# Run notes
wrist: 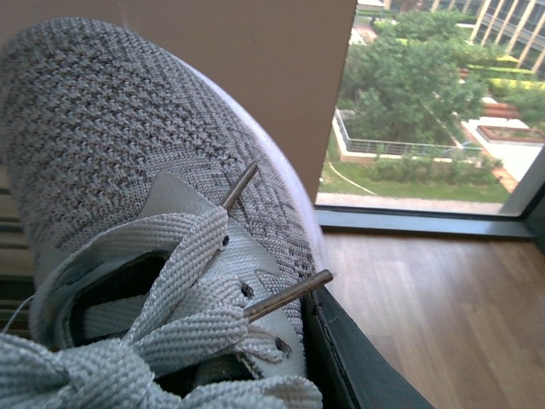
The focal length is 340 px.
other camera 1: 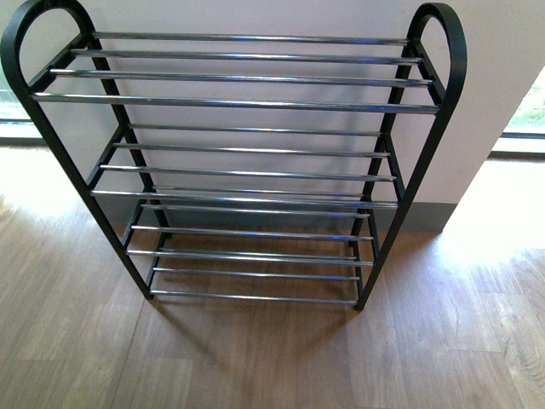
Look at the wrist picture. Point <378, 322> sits 853 millimetres from the camera.
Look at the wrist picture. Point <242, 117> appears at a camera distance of 111 millimetres.
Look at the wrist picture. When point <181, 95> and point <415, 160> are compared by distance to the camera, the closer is point <181, 95>.
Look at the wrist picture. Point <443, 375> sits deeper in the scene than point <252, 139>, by 641 millimetres.
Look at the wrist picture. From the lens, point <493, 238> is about 1104 millimetres away.
